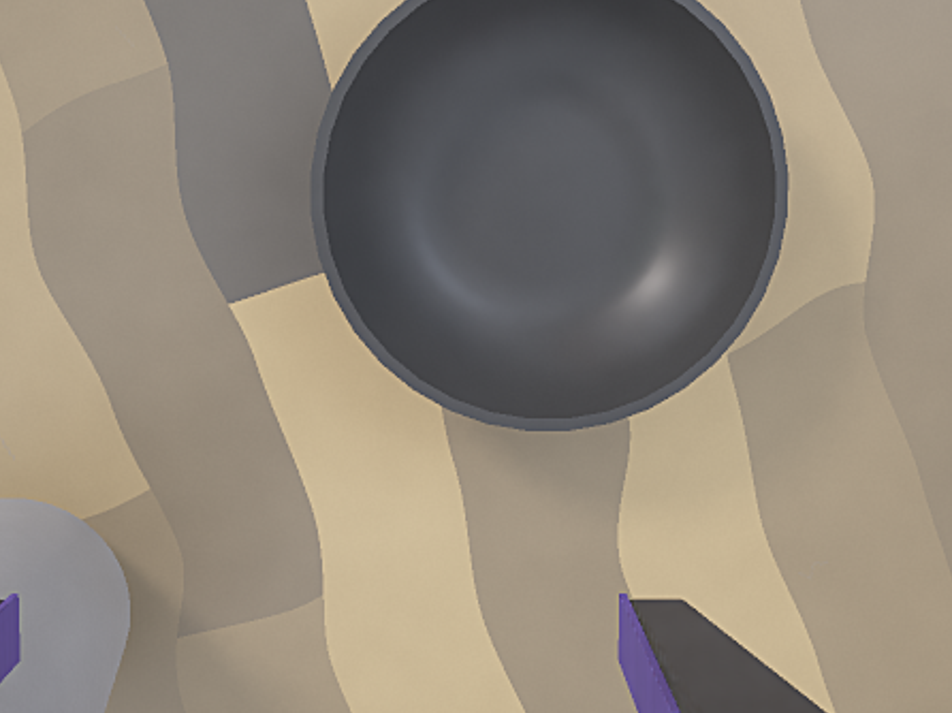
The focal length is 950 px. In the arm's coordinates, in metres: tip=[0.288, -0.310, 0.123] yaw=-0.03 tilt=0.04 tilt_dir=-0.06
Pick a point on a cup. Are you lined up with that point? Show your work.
Cup: at (33, 699)
Going straight down, the gripper lands at: (369, 380)
Error right in the picture ≈ -0.058 m
Error up in the picture ≈ -0.042 m
Picture right, in the arm's axes = (cos(yaw), sin(yaw)) = (cos(-0.03), sin(-0.03)) = (1.000, -0.030)
Picture up, in the arm's axes = (-sin(yaw), cos(yaw)) = (0.030, 1.000)
Move = error right * picture right + error up * picture up = -0.058 * (1.000, -0.030) + (-0.042) * (0.030, 1.000) = (-0.059, -0.040) m
New position = tip + move = (0.288, -0.310) + (-0.059, -0.040) = (0.229, -0.350) m
Distance to move = sqrt((-0.059)^2 + (-0.040)^2) = 0.071 m
Lined up (within 0.02 m)? 0.071 >= 0.02, so no
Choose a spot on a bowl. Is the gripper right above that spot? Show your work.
Bowl: at (549, 191)
Going straight down, the gripper lands at: (369, 380)
Error right in the picture ≈ 0.048 m
Error up in the picture ≈ 0.050 m
Picture right, in the arm's axes = (cos(yaw), sin(yaw)) = (cos(-0.03), sin(-0.03)) = (1.000, -0.030)
Picture up, in the arm's axes = (-sin(yaw), cos(yaw)) = (0.030, 1.000)
Move = error right * picture right + error up * picture up = 0.048 * (1.000, -0.030) + 0.050 * (0.030, 1.000) = (0.050, 0.049) m
New position = tip + move = (0.288, -0.310) + (0.050, 0.049) = (0.338, -0.261) m
Distance to move = sqrt(0.050^2 + 0.049^2) = 0.070 m
Lined up (within 0.02 m)? 0.070 >= 0.02, so no
